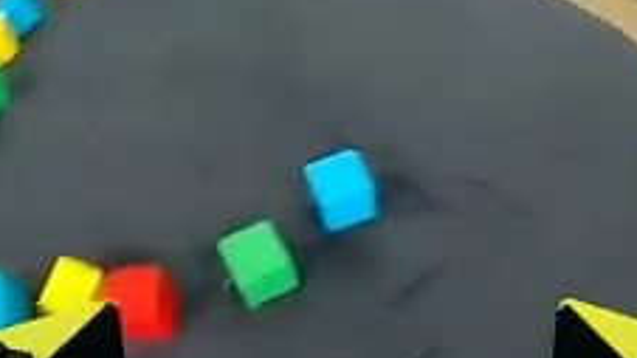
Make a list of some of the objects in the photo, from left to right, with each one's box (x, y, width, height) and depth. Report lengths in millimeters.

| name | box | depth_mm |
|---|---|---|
| yellow cube | [37, 257, 67, 59] | 287 |
| red cube | [101, 265, 79, 85] | 281 |
| green cube | [217, 220, 82, 90] | 292 |
| blue cube | [304, 149, 74, 85] | 321 |

